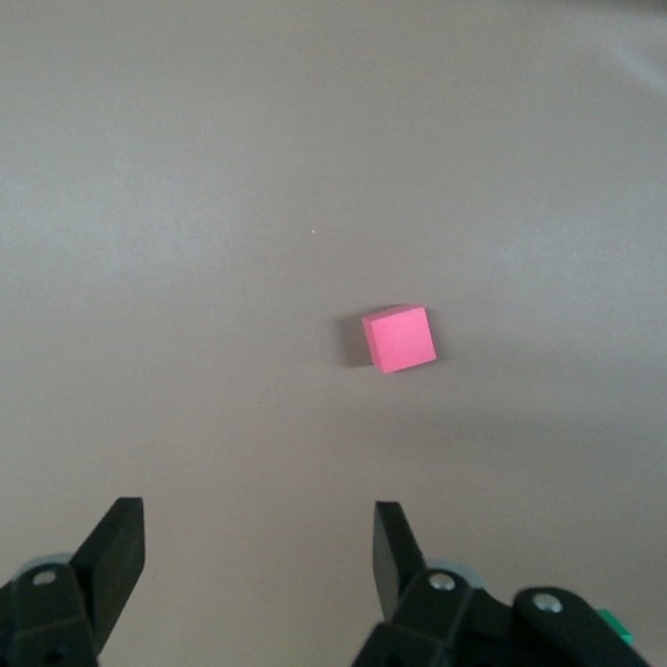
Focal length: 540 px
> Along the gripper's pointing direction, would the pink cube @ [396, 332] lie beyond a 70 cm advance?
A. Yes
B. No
B.
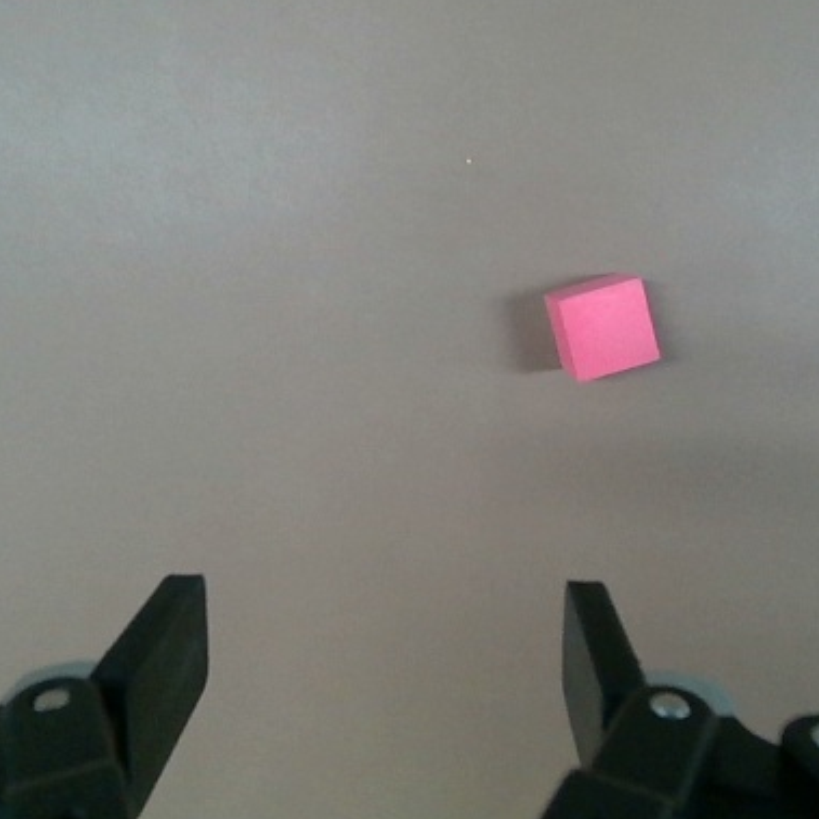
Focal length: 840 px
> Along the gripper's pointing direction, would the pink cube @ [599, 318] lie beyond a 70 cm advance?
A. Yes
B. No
B.
